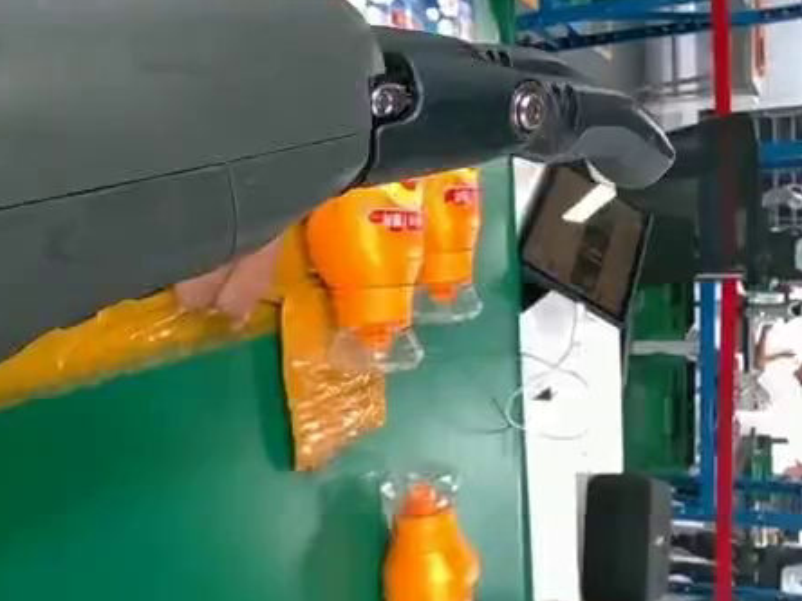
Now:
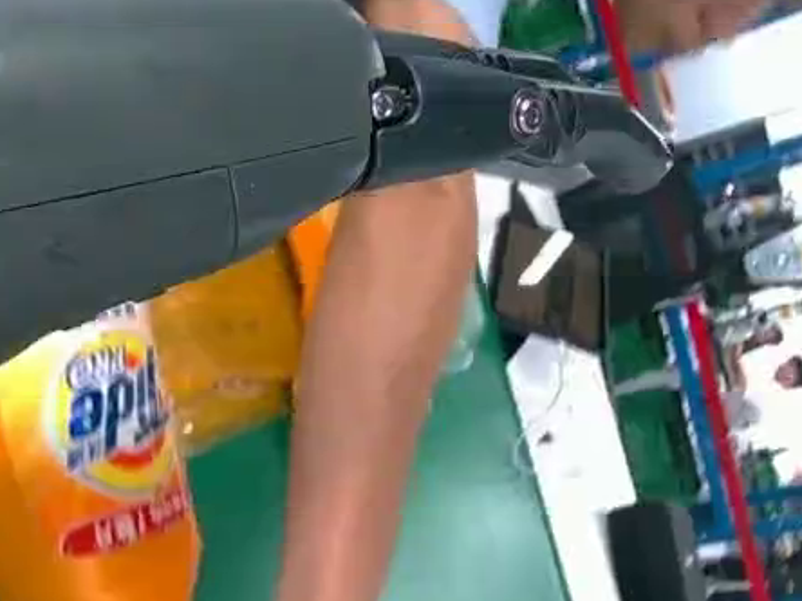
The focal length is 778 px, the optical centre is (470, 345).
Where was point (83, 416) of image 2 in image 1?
hidden
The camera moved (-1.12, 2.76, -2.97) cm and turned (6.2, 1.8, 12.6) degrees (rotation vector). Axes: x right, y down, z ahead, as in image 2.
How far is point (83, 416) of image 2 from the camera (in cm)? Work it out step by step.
Match in image 1: hidden, so can't triangulate
Depth by eye ≈ 27.8 cm
